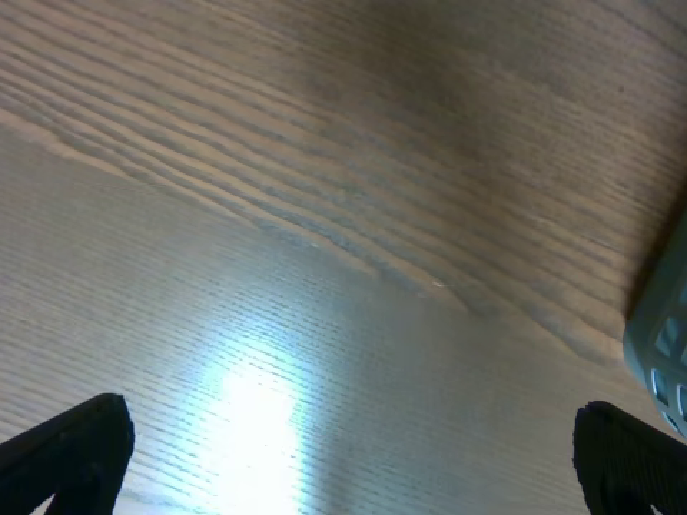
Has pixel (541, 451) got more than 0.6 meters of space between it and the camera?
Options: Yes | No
No
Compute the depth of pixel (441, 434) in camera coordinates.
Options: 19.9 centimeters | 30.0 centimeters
30.0 centimeters
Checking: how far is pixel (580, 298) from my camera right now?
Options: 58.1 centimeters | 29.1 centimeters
29.1 centimeters
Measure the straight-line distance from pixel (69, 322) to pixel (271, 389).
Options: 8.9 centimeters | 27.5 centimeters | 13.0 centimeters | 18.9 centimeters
13.0 centimeters
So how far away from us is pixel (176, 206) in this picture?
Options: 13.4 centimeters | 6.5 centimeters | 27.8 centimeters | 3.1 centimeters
27.8 centimeters
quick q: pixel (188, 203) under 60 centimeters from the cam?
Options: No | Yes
Yes
